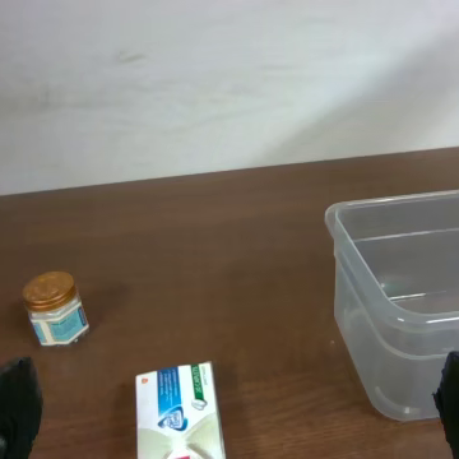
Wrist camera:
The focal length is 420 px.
<question>Imagine arms parked at each side of the frame. Which arm, right or left, would need to stretch more to reach the jar? Answer in JSON.</question>
<answer>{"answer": "right"}</answer>
<question>Relative to the jar, is the camera's pointing error a leftward one? Answer in JSON.</question>
<answer>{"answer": "no"}</answer>
